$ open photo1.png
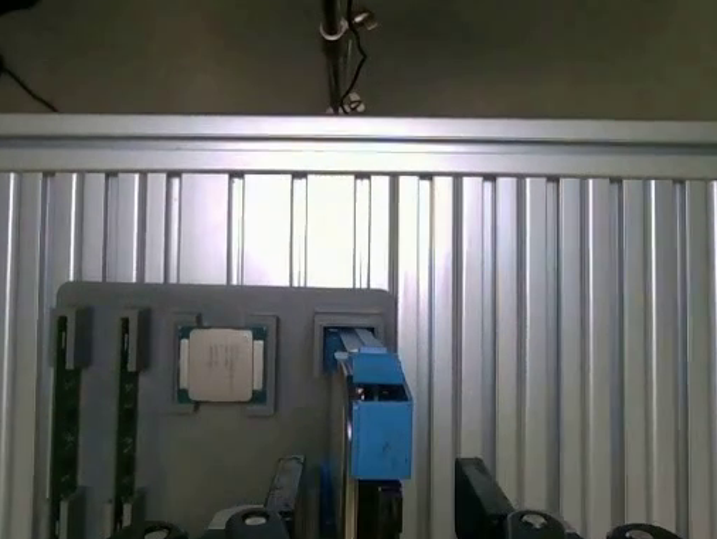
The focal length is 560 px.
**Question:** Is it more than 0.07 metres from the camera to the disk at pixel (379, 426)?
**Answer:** Yes.

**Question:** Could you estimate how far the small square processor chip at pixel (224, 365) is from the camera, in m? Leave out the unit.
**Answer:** 0.320

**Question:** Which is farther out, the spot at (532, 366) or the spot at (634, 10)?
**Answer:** spot at (634, 10)

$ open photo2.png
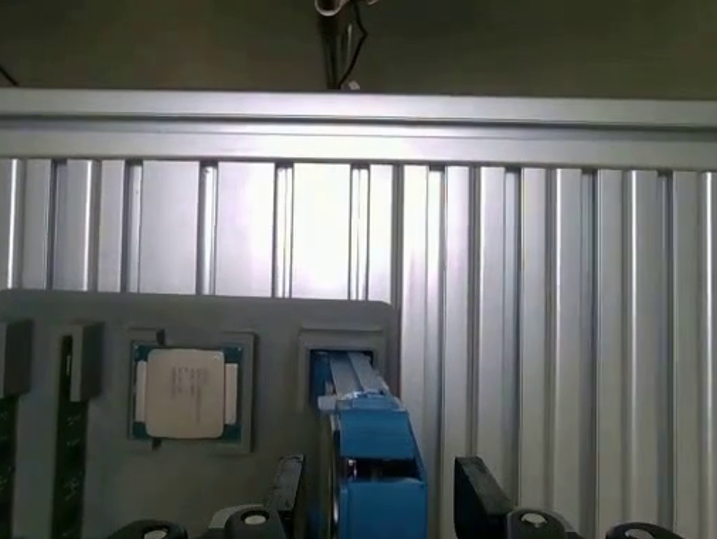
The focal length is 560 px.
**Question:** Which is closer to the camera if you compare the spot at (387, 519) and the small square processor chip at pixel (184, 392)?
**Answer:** spot at (387, 519)

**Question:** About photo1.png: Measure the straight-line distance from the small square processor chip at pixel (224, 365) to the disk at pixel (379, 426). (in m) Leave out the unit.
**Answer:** 0.159

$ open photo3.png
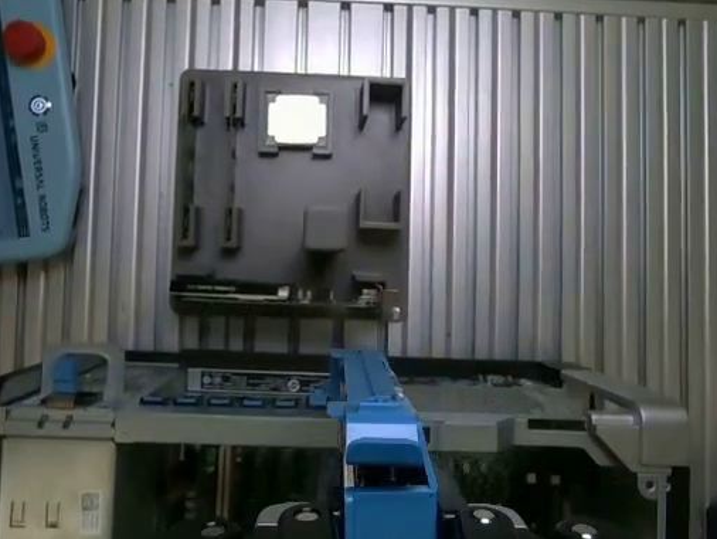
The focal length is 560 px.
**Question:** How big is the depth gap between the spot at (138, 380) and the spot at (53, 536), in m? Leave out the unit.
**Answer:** 0.086

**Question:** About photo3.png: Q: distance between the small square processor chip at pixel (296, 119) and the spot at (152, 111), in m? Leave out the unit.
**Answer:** 0.132

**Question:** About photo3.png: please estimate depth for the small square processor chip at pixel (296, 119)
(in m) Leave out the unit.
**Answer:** 0.476

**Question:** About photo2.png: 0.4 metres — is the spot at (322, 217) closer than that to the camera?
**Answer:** Yes.

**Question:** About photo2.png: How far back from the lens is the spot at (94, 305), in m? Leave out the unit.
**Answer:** 0.273

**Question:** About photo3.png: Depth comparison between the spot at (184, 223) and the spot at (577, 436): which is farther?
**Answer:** spot at (184, 223)

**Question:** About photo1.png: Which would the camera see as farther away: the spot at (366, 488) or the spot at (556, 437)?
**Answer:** spot at (556, 437)

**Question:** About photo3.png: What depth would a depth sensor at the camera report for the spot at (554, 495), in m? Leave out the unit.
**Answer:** 0.481

